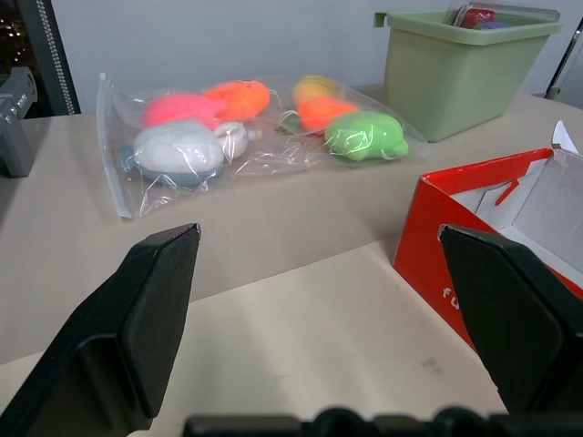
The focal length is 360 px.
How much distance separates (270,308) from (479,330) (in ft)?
0.53

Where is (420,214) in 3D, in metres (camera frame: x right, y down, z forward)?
(0.085, -0.005, 0.236)

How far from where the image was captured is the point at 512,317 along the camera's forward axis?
0.236 feet

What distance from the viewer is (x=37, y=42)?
54.2cm

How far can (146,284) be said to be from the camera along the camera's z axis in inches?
2.66

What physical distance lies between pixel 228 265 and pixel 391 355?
0.411 ft

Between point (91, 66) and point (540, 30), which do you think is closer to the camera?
point (540, 30)

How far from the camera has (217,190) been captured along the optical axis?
0.34 metres

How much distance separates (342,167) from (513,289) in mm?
333

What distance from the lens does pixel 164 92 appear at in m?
0.46

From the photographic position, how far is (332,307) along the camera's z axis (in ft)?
0.78

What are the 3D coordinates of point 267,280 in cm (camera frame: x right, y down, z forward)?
(-1.7, 4.1, 25.2)

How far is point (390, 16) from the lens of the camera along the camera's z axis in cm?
44.8

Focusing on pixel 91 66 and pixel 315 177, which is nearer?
pixel 315 177

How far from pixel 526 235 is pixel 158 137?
345 mm

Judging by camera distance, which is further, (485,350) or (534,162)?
(534,162)

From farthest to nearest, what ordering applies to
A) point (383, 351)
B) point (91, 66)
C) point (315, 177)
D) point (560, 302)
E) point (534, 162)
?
point (91, 66), point (315, 177), point (534, 162), point (383, 351), point (560, 302)

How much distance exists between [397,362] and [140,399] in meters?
0.17

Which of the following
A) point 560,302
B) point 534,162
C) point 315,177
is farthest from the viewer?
point 315,177

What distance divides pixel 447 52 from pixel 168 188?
0.34 metres

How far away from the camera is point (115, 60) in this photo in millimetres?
598

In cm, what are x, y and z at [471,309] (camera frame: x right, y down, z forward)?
(4.4, 2.1, 8.8)

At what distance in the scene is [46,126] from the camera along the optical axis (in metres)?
0.43
